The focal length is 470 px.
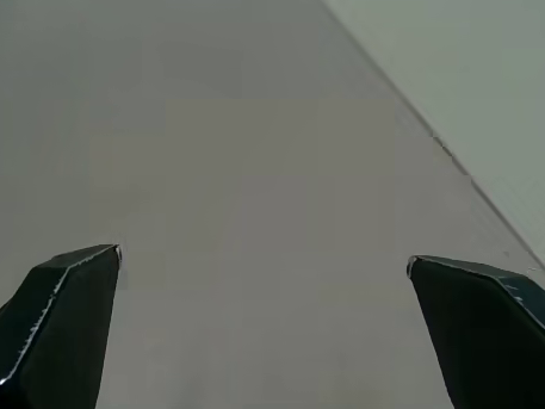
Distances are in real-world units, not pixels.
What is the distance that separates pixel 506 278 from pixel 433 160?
265mm

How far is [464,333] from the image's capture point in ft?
0.270

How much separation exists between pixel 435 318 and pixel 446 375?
11 millimetres

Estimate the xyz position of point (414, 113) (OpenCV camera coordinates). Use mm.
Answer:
(105, -67, 363)

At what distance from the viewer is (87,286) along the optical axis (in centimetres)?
7.8

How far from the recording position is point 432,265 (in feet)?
0.315

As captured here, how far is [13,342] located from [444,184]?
0.976 ft

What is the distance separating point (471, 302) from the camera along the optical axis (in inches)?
3.16

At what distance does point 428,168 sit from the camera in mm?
321

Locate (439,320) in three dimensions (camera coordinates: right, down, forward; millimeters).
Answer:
(32, 22, 91)

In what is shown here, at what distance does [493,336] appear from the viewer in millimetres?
74

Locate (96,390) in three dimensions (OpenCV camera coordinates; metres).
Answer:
(-0.031, 0.033, 0.080)

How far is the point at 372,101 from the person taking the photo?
35.1cm

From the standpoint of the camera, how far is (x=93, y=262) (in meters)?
0.083

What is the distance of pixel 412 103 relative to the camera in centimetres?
34.5
